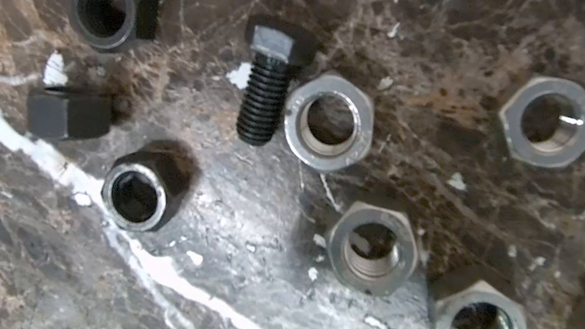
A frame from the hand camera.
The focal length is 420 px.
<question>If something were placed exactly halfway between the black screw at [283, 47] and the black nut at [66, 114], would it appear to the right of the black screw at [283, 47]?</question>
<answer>No.</answer>
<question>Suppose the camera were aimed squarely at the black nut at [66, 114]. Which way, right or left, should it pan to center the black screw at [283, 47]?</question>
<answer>Right.</answer>
